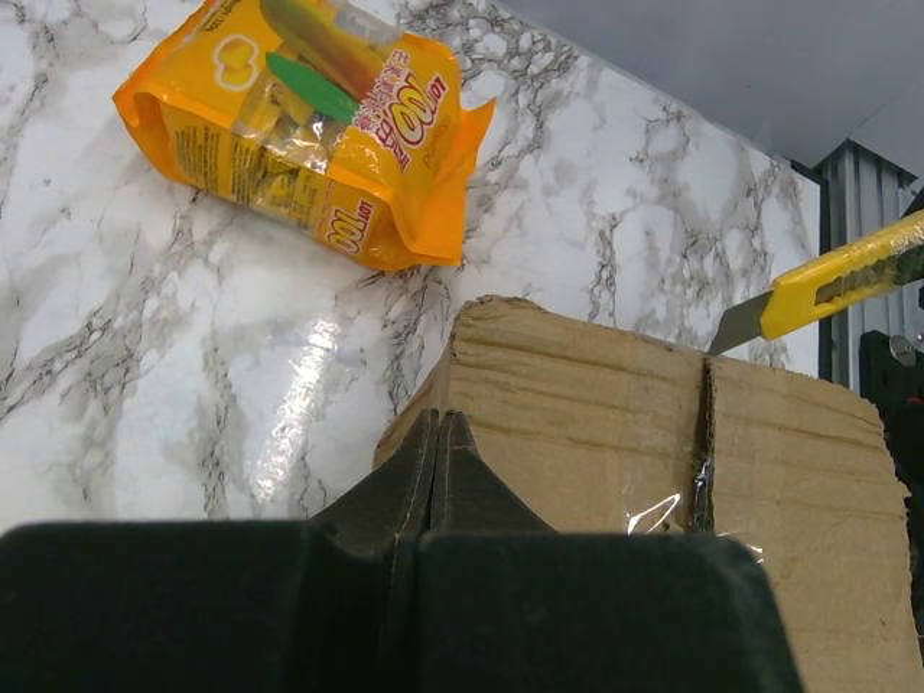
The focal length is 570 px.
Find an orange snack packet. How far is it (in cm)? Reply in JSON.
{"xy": [319, 116], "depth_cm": 28.9}
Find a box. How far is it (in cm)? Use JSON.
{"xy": [595, 419], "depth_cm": 16.2}
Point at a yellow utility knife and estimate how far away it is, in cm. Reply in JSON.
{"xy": [881, 263], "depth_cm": 17.7}
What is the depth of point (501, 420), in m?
0.153
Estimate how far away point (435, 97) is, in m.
0.333
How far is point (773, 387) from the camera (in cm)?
18.3
